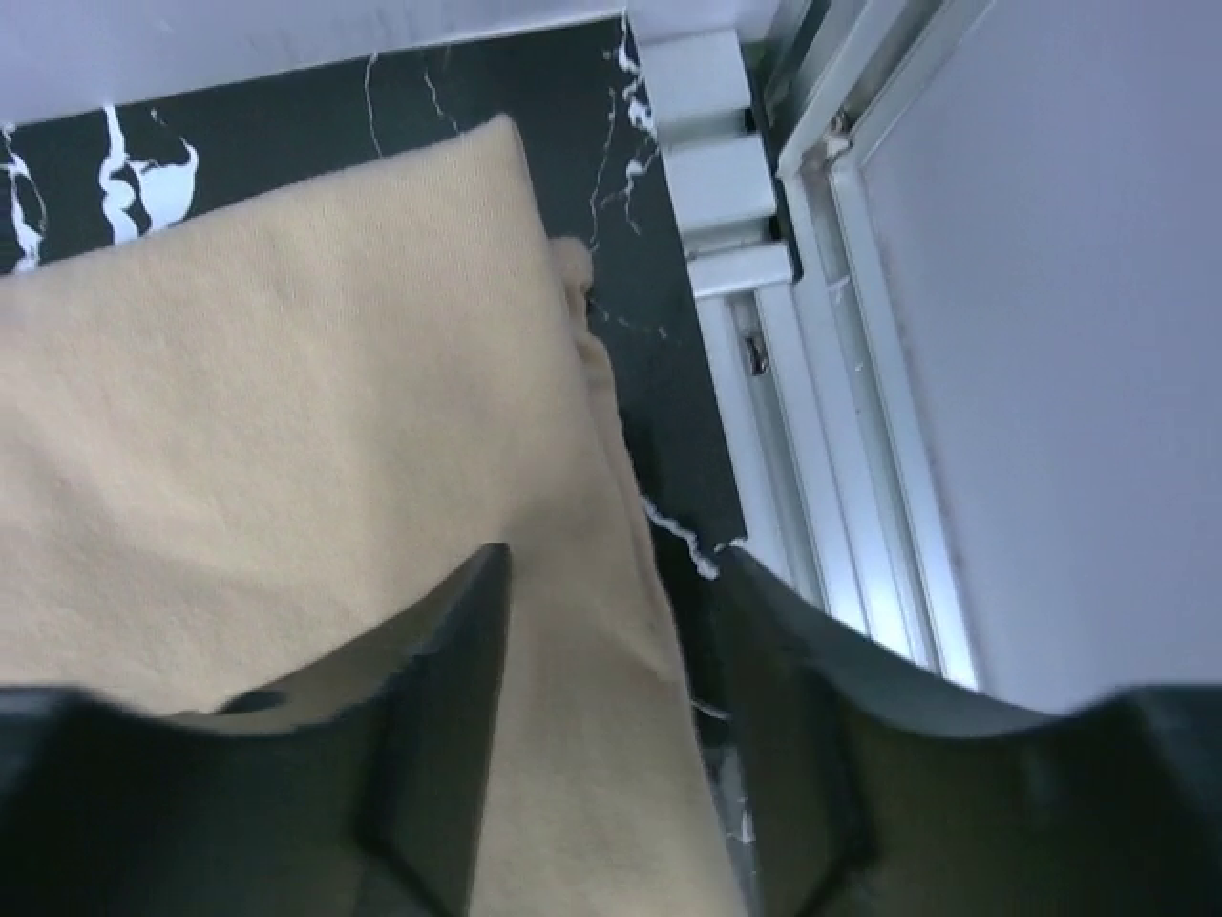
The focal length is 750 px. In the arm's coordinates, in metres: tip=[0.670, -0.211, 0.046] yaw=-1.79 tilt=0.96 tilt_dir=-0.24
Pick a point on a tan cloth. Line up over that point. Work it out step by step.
Tan cloth: pixel (281, 402)
Where the gripper would land: (609, 563)
Gap right in the image ≈ -0.069 m
Gap up in the image ≈ 0.034 m
Image right, in the arm's axes = (cos(yaw), sin(yaw)) = (cos(-1.79), sin(-1.79)) = (-0.217, -0.976)
Image up, in the arm's axes = (-sin(yaw), cos(yaw)) = (0.976, -0.217)
Move = gap right · image right + gap up · image up = -0.069 · (-0.217, -0.976) + 0.034 · (0.976, -0.217) = (0.048, 0.060) m
Goal = tip + move = (0.670, -0.211) + (0.048, 0.060) = (0.718, -0.151) m
Distance to move = √(0.048² + 0.060²) = 0.077 m
Lined up before the move (within 0.02 m)? 0.077 ≥ 0.02, so no
